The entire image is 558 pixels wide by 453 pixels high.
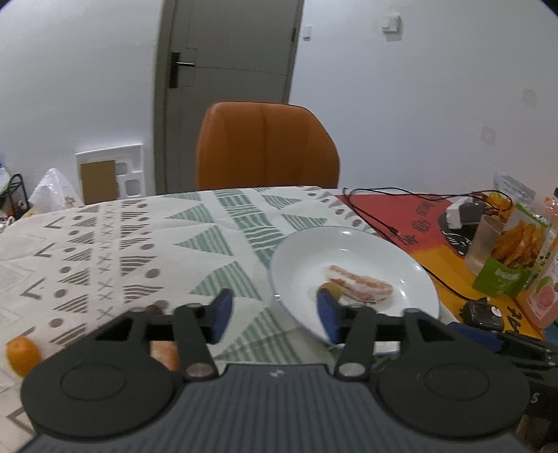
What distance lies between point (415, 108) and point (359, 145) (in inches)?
14.22

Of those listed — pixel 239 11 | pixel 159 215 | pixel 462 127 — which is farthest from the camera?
pixel 239 11

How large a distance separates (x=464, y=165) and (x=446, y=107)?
0.696ft

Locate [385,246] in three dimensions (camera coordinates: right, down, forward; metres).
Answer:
(0.155, 0.019, 0.345)

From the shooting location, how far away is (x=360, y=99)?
1.044 m

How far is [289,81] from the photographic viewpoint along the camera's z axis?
1.550 meters

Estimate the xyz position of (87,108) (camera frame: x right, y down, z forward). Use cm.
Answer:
(-112.4, -74.3, 110.7)

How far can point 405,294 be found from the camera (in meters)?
0.294

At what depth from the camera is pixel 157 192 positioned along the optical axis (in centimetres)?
159.2

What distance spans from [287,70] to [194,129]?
0.732m

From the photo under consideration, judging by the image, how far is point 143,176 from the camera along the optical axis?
1467 mm

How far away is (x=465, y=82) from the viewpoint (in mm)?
564

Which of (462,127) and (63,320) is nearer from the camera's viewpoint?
(63,320)

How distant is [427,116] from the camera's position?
2.472 ft

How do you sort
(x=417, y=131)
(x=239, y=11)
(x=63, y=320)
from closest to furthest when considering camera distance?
(x=63, y=320) < (x=417, y=131) < (x=239, y=11)

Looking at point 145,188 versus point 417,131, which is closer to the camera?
point 417,131

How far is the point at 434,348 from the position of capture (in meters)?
0.061

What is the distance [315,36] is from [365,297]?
158.3cm

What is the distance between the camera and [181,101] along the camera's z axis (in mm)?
1354

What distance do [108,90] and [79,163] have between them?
481 millimetres

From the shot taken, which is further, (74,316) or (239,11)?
(239,11)

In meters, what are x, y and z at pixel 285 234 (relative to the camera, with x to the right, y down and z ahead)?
(0.014, 0.002, 0.393)

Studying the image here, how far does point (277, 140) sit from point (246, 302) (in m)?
0.626
